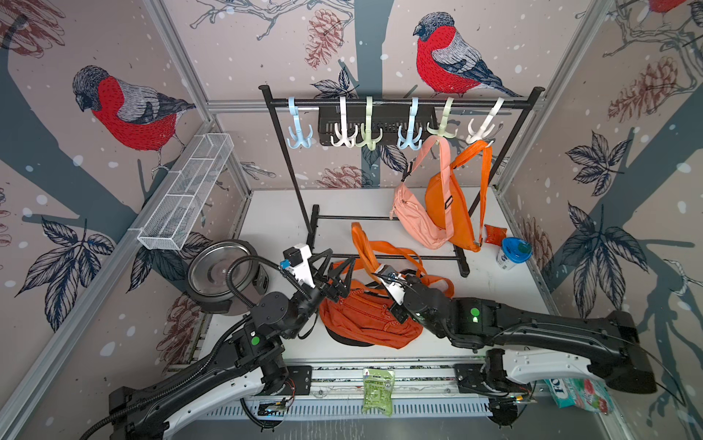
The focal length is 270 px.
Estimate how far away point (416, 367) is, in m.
0.78
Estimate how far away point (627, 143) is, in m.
0.63
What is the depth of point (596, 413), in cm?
70.4
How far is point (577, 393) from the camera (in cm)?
68.9
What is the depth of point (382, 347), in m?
0.76
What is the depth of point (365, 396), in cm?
71.6
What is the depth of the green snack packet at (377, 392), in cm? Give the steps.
Edge pixels: (362, 392), (392, 393)
Real size ≈ 8.0 cm
Size in pixels = √((392 − 362)² + (393 − 392)²) = 30 px
Depth = focal length × real size ÷ size in pixels = 270 × 8.0 ÷ 30 = 72.0 cm
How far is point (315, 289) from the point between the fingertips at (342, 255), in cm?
10.5
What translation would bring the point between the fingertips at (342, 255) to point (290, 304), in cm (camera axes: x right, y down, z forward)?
-8.6, 6.8, -14.5
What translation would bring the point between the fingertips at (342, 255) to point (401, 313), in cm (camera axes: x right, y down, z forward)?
13.9, 13.1, -1.8
